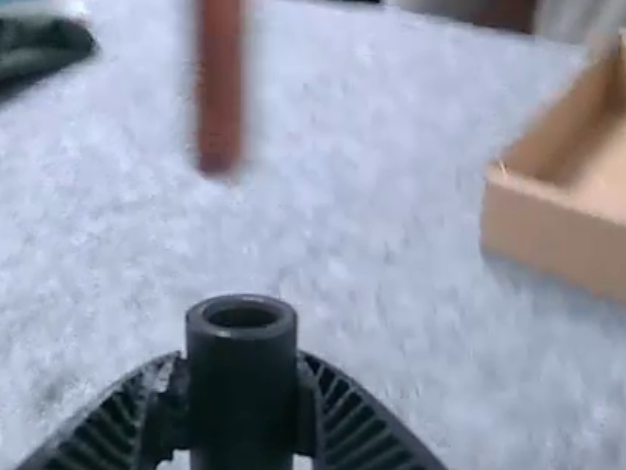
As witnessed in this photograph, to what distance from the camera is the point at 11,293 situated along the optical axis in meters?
0.315

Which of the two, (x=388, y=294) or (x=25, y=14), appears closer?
(x=388, y=294)

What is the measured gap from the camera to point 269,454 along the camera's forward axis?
0.113m

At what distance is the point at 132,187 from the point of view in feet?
1.232

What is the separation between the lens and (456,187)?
0.350m

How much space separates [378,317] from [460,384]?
0.045 metres

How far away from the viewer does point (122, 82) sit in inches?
18.87

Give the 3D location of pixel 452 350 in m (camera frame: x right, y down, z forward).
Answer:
(0.054, 0.045, 0.269)

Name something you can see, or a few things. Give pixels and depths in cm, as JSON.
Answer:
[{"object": "black cylindrical sleeve", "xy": [241, 437], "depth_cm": 11.0}]

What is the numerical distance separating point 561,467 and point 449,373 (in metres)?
0.051

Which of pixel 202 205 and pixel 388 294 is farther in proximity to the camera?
pixel 202 205

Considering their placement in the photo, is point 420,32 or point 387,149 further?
point 420,32

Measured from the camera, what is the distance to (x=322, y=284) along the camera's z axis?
11.95 inches

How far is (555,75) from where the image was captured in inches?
16.91

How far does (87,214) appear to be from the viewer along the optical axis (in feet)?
1.177

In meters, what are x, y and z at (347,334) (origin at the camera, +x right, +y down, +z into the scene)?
(0.014, 0.041, 0.281)

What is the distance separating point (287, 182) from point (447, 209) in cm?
8.6

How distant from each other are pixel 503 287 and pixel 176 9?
40.0 cm
